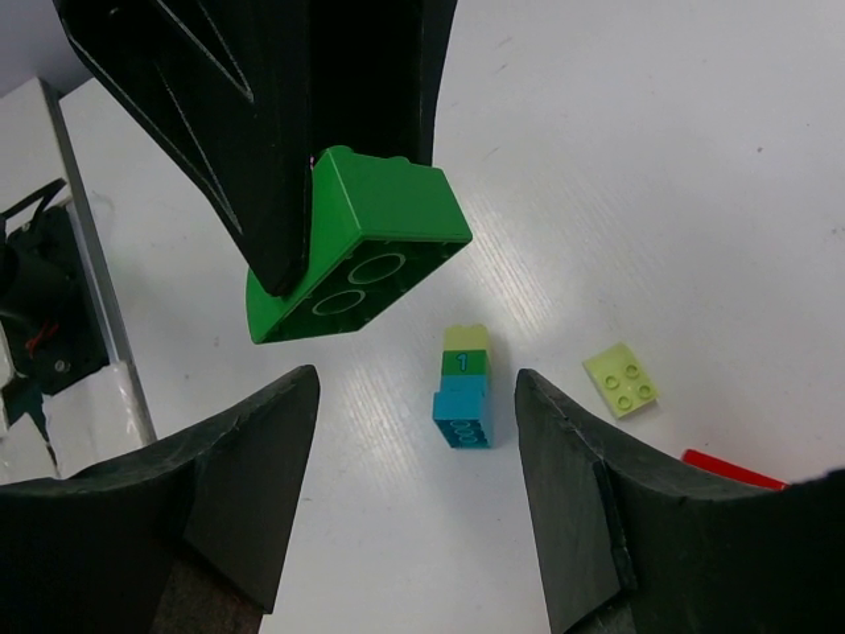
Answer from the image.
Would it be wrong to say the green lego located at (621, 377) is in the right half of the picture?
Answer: no
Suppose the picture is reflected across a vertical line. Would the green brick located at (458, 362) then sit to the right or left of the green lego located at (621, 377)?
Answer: right
